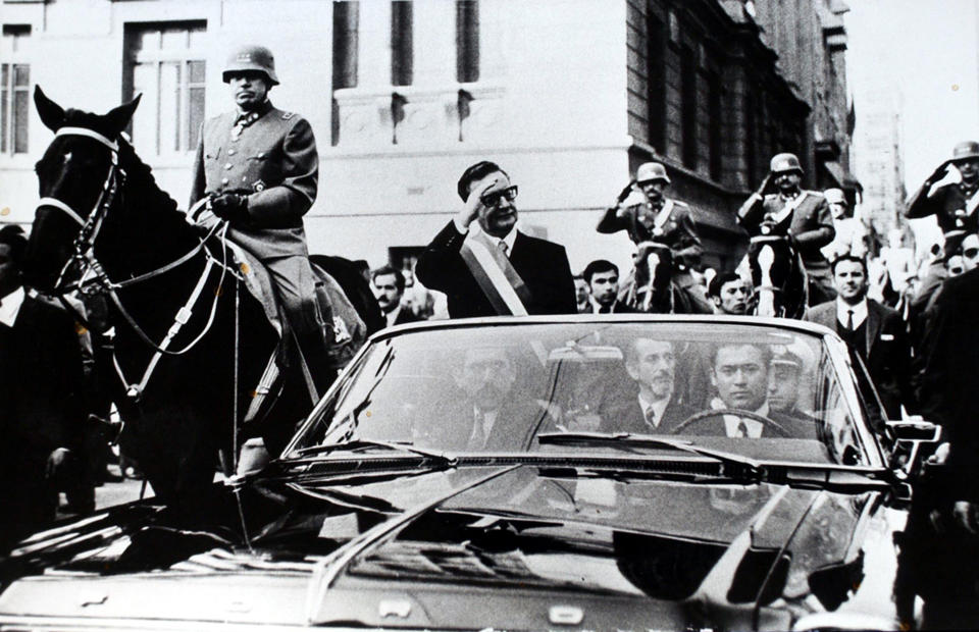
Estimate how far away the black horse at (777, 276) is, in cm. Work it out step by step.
Edge pixels: (773, 234), (782, 317)
Physical span ≈ 38.4 cm
Span in pixels = √((782 − 773)² + (317 − 234)²) = 83 px
Focal length ≈ 1030 px
Depth = focal length × physical span / span in pixels = 1030 × 38.4 / 83 = 476.5 cm
